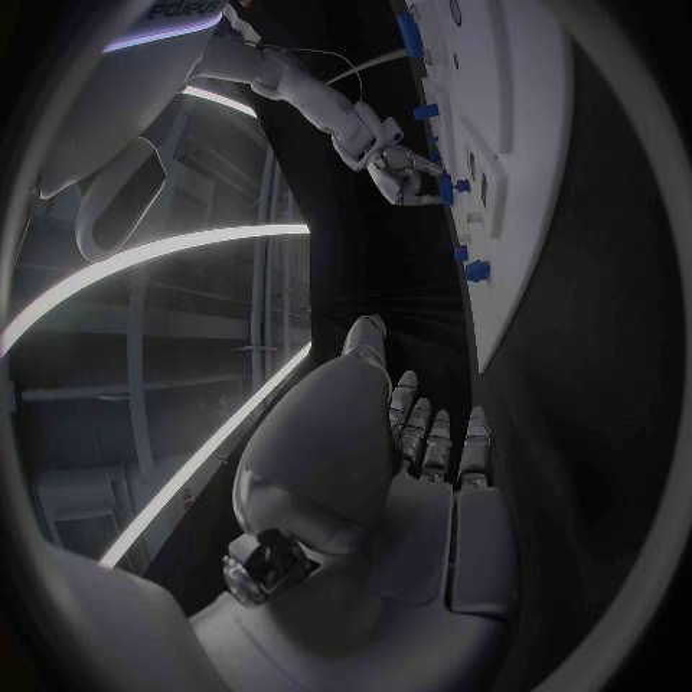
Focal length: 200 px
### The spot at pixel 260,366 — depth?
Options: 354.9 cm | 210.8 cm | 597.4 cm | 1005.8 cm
210.8 cm

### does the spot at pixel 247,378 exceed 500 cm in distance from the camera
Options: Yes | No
No

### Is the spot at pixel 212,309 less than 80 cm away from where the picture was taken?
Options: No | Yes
No

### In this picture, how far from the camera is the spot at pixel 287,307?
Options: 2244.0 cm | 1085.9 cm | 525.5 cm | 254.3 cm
254.3 cm

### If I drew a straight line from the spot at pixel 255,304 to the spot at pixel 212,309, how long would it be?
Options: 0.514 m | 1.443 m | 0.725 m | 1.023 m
0.514 m

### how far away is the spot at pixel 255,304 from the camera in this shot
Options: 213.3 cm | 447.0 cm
213.3 cm

